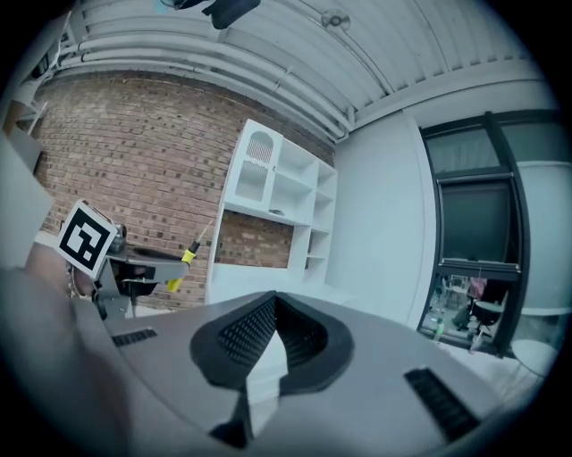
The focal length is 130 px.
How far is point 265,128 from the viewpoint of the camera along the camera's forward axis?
83.9cm

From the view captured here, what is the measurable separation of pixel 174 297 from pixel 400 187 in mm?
2068

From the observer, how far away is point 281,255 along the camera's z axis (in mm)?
1286

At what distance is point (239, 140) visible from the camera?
847 millimetres

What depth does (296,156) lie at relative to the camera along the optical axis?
1105 millimetres

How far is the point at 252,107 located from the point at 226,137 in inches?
18.67

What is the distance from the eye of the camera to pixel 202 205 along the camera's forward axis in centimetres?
91.8

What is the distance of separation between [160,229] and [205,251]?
365 millimetres

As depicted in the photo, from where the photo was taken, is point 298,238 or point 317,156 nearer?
point 298,238

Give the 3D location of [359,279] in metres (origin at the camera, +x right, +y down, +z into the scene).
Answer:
(0.729, 0.485, 1.113)

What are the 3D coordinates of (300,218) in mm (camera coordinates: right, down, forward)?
(166, -86, 1164)

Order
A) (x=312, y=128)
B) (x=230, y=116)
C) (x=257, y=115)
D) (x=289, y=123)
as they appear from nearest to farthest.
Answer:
(x=230, y=116) → (x=257, y=115) → (x=289, y=123) → (x=312, y=128)

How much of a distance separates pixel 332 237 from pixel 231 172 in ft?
3.975

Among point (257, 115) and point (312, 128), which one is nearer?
point (257, 115)

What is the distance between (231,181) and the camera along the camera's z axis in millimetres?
748

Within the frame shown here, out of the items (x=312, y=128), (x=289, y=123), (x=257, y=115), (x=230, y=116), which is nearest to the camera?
(x=230, y=116)

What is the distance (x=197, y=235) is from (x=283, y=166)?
93.3 centimetres

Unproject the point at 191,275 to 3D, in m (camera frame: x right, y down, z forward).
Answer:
(-0.680, 0.358, 0.879)

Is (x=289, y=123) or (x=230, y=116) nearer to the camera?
(x=230, y=116)

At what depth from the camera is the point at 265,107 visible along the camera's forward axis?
3.725 feet

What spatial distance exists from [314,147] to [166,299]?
2091mm

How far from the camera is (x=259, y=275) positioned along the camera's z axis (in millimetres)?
1087

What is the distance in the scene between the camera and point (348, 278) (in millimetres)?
1210
